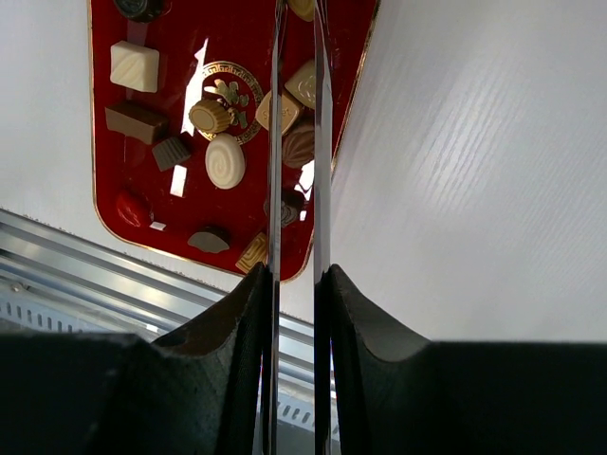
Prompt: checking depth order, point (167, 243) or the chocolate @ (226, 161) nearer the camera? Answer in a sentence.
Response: Of point (167, 243) and the chocolate @ (226, 161), the camera is closer to the chocolate @ (226, 161).

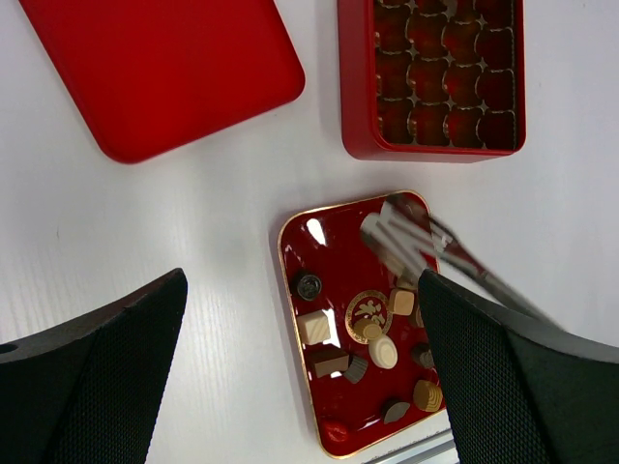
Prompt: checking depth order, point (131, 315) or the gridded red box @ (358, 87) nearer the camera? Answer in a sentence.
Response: Of point (131, 315) and the gridded red box @ (358, 87), the camera is closer to point (131, 315).

